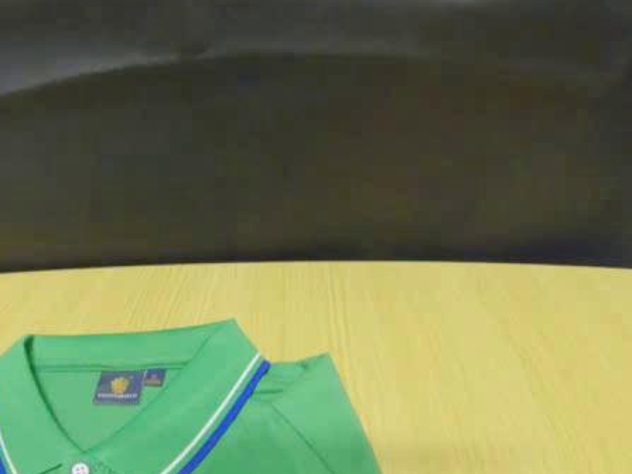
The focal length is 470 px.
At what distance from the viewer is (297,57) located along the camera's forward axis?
0.943 ft

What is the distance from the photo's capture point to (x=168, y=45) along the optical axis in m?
0.275

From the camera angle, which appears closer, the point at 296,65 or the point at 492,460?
the point at 492,460

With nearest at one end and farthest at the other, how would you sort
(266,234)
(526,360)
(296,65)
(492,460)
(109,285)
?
(492,460)
(526,360)
(296,65)
(109,285)
(266,234)

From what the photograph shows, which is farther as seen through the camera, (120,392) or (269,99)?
(269,99)

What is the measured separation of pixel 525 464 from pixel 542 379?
71mm

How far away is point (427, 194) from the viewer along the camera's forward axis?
1.142 ft

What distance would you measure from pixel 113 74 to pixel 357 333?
0.842 feet

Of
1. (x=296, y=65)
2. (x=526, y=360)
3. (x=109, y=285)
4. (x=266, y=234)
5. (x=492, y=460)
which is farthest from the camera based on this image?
(x=266, y=234)

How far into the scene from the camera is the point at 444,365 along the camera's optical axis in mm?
252

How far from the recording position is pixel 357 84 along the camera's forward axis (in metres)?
0.299

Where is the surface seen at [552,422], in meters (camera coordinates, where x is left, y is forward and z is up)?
(-0.141, 0.213, -0.106)

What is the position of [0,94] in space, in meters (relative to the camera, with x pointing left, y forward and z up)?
(0.223, 0.270, 0.141)

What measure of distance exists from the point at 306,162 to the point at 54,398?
24.3 centimetres

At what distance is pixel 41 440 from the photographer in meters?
0.168

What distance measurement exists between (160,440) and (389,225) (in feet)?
0.821

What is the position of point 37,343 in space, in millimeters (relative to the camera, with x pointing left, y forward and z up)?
(174, 239, -70)

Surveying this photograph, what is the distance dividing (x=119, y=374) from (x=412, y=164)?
0.848 ft

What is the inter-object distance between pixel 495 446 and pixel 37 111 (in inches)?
15.11

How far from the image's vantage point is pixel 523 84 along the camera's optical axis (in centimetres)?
30.2

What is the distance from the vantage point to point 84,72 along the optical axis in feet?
0.901

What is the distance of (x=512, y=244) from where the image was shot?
14.83 inches

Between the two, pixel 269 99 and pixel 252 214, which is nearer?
pixel 269 99
